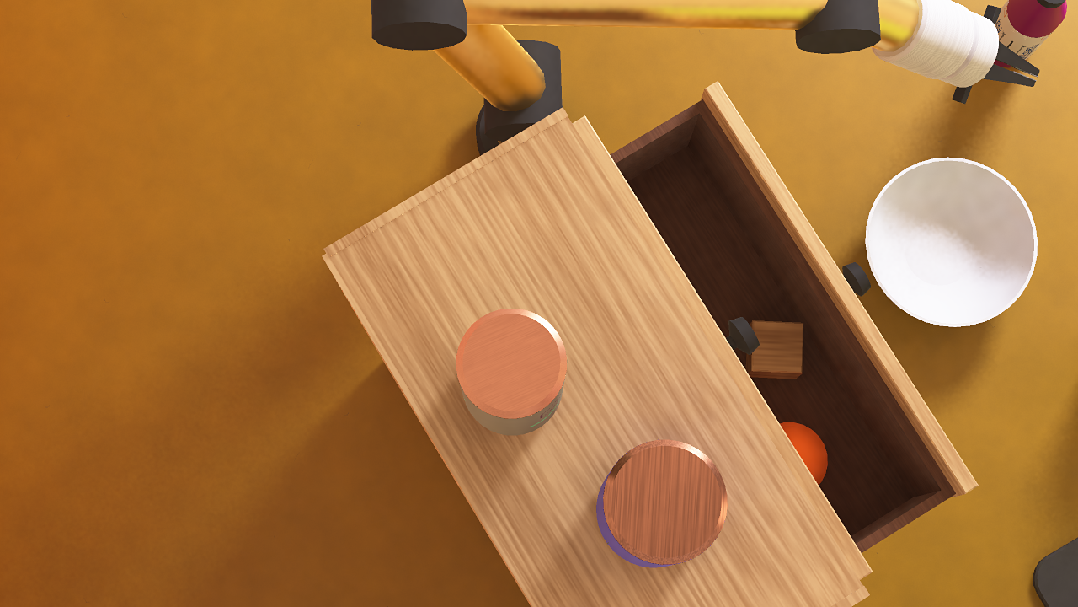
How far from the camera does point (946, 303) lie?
1775 mm

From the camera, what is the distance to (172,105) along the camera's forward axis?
1813mm

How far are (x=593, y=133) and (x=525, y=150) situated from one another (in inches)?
1.91

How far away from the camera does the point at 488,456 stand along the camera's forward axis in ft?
3.933

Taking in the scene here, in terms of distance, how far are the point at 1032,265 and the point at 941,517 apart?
0.834 feet

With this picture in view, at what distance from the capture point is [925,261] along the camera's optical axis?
5.874 feet

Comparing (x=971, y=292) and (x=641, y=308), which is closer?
(x=641, y=308)

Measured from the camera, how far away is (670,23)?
1.437 metres

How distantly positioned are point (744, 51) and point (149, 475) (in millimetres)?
715

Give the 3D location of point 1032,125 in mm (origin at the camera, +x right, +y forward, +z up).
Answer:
(489, 1817, 176)

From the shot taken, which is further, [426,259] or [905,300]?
[905,300]

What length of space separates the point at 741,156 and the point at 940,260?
1.507 ft

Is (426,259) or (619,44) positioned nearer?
(426,259)

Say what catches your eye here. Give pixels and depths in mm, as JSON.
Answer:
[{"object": "bowl", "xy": [951, 242], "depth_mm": 1794}]

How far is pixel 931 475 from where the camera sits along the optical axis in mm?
1374

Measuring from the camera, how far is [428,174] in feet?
5.919

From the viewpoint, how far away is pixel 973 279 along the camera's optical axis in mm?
1786

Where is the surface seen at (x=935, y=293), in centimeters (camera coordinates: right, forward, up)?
(38.5, 178.4, 0.9)
